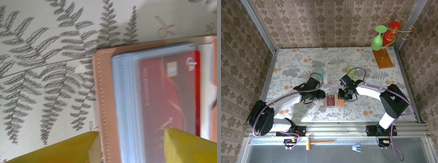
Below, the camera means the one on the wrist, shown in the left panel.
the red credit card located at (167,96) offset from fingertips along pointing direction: 0.06 m
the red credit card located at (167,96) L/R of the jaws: Right
